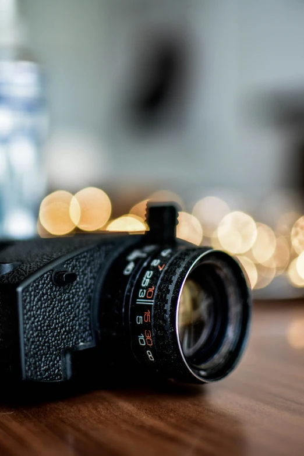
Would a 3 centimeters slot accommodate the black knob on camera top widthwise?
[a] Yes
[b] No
[a]
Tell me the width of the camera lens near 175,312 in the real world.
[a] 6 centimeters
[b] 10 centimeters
[a]
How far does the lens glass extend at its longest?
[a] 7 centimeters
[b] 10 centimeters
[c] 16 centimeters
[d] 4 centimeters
[d]
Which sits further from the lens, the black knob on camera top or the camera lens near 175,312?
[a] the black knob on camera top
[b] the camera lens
[a]
